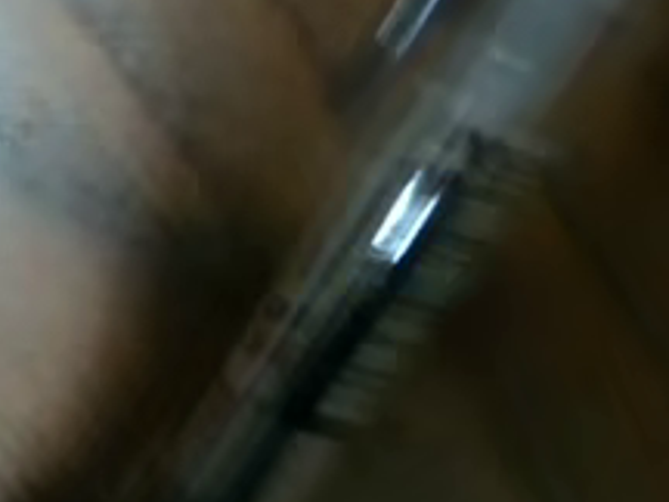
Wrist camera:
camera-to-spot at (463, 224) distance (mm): 78
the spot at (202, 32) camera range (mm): 72
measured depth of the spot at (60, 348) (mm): 80
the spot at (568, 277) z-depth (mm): 83
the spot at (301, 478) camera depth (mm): 86
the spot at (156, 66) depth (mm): 72
